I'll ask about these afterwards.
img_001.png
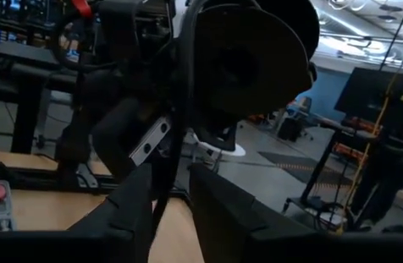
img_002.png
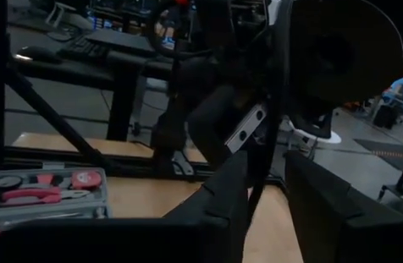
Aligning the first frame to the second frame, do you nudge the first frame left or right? right
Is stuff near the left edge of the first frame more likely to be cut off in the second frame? no
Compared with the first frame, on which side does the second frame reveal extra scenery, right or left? left
